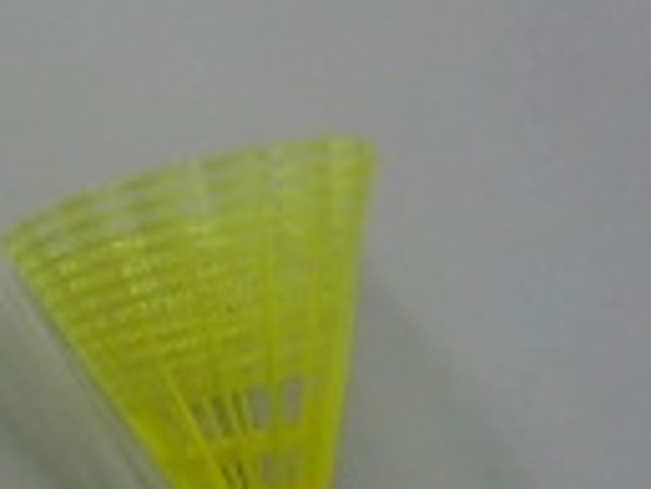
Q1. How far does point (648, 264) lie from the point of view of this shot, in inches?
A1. 10.3 inches

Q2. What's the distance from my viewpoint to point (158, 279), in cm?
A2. 15.9 centimeters

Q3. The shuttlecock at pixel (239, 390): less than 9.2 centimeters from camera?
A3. No

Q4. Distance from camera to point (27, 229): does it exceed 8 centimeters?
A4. Yes

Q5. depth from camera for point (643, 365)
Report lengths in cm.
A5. 24.7 centimeters

